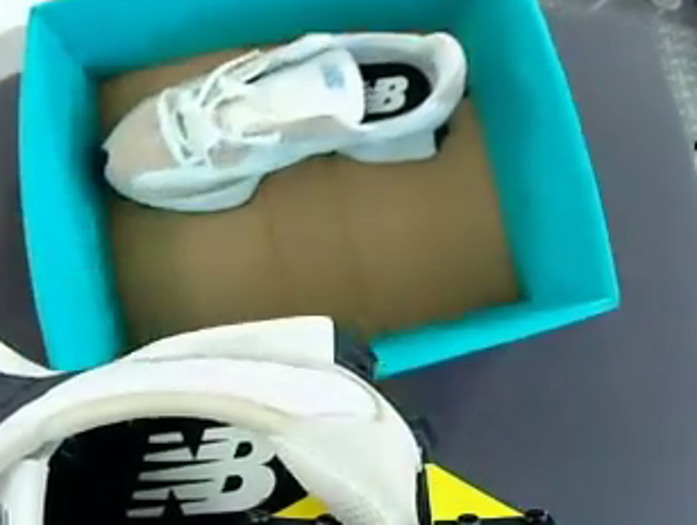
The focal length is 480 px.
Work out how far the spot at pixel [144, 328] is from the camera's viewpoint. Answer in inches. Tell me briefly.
Close to 15.0 inches.
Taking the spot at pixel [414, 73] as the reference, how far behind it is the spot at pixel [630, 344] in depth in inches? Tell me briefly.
Looks like 2.8 inches.
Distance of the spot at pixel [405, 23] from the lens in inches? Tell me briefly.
About 16.5 inches.
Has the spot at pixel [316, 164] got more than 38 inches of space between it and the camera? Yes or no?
no
